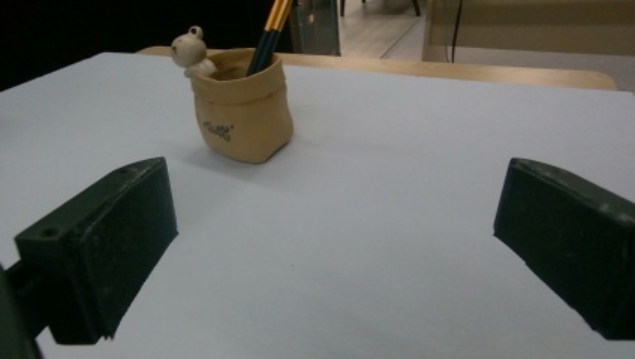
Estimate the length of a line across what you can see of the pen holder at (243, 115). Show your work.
Actual size ≈ 10.3 cm
Edges: (232, 49), (251, 161)
Size in pixels = sqrt((251 - 232)^2 + (161 - 49)^2) = 114 px
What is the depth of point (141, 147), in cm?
32.9
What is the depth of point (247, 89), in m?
0.24
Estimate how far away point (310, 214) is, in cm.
22.6
